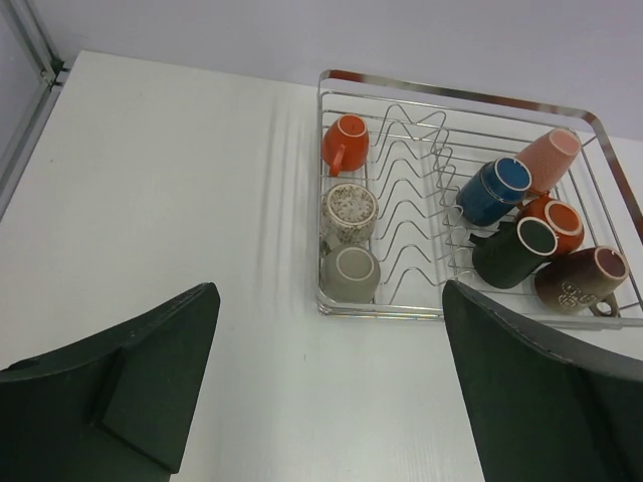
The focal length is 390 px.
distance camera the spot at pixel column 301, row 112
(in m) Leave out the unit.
0.590
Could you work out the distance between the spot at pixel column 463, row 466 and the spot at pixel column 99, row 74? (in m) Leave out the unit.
0.682
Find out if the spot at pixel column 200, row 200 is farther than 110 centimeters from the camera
no
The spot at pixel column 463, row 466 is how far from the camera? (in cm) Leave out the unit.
40.6
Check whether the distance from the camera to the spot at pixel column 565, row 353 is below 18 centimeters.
yes
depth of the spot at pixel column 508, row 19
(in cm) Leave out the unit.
52.1
